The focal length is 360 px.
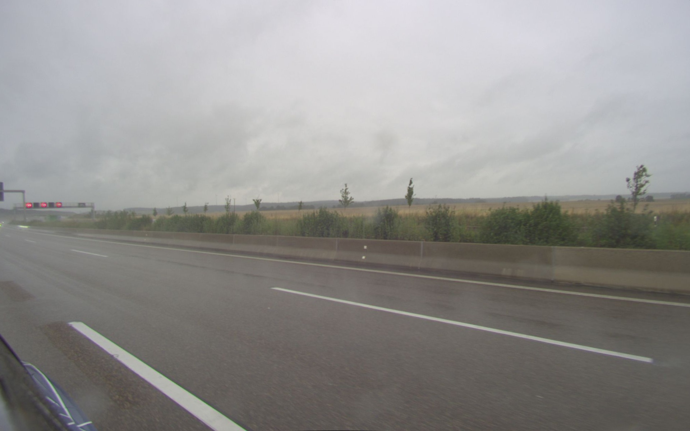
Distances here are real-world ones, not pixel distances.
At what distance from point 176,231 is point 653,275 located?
900 inches

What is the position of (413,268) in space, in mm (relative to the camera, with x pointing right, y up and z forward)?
(2255, -1608, 10893)

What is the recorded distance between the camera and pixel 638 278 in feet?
24.5

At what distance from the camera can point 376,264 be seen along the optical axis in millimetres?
11770

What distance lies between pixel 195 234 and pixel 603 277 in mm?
19099

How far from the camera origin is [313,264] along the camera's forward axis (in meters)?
11.9

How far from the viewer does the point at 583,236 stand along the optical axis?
859 centimetres

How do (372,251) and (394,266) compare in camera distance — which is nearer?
(394,266)

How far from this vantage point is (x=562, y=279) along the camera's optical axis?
8.29 m

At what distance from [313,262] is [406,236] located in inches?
150

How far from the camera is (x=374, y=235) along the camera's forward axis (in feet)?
41.4

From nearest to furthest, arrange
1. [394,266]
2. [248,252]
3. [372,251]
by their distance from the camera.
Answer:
[394,266] → [372,251] → [248,252]

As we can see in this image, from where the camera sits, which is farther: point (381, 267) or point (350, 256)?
point (350, 256)

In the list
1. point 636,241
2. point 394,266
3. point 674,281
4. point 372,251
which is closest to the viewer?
point 674,281

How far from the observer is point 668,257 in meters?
7.26

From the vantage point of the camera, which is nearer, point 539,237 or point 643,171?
point 539,237

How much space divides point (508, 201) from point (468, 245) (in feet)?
5.39

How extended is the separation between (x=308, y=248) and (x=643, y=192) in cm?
2709

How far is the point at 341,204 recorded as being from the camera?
45.9 m

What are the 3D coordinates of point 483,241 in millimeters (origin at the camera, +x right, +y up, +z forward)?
(4209, -774, 10466)

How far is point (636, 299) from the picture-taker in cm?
659

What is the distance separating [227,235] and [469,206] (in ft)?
73.6

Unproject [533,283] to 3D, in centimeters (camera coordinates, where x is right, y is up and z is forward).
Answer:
(473, -164, 874)
